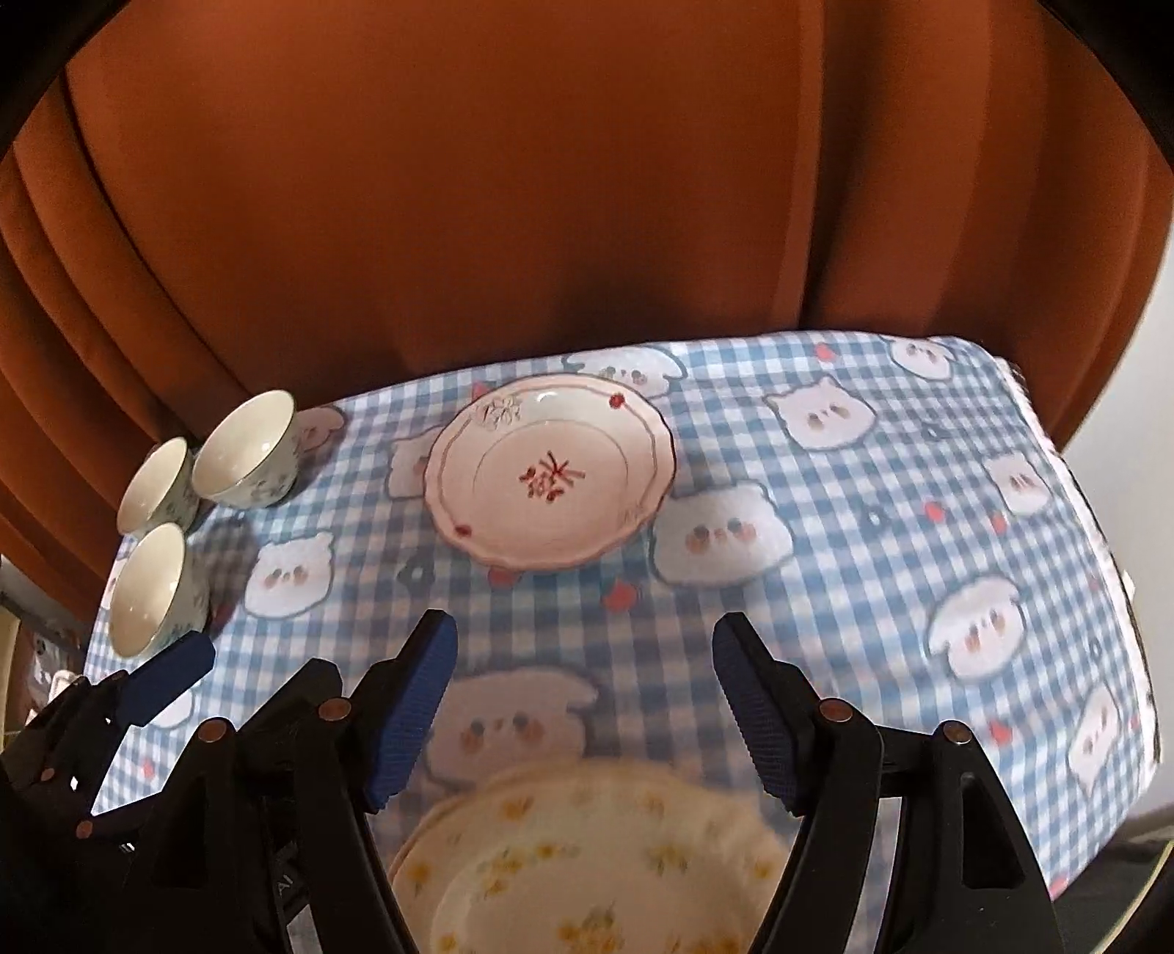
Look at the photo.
I need the width of the plate near (552,468). Measure in centimetres.
=> Approx. 17.4 cm.
